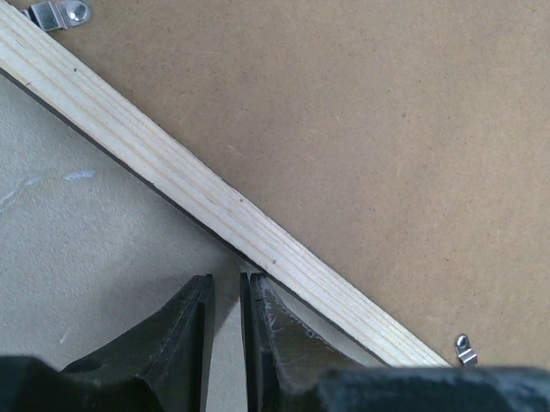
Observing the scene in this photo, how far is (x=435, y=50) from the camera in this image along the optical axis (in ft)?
0.561

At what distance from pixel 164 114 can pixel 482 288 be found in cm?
15.5

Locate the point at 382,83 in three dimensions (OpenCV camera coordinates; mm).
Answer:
(40, -46, 163)

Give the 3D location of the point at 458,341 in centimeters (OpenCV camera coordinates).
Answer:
(8.1, 6.0, 18.9)

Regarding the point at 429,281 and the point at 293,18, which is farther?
the point at 429,281

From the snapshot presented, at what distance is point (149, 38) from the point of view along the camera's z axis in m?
0.130

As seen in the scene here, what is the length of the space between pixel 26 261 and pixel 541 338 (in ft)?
0.744

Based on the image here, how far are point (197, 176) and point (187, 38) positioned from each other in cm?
4.4

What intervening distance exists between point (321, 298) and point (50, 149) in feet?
0.338

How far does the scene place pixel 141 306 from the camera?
0.140 m

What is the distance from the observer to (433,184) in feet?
0.578

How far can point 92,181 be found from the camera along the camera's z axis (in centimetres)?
13.1

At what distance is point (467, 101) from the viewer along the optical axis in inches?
7.06

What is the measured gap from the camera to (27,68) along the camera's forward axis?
11.2 cm

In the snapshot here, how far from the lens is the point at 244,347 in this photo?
0.142 meters

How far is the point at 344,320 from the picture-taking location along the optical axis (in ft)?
0.517

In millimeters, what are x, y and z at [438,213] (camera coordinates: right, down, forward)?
(67, 3, 178)

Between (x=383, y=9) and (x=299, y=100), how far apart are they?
0.049 metres

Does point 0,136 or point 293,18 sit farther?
point 293,18

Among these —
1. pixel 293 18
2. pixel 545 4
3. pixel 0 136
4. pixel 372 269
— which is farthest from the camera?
pixel 545 4

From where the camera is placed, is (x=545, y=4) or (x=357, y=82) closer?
(x=357, y=82)

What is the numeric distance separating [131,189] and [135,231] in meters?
0.014

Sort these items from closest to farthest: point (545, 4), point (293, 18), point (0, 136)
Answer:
1. point (0, 136)
2. point (293, 18)
3. point (545, 4)
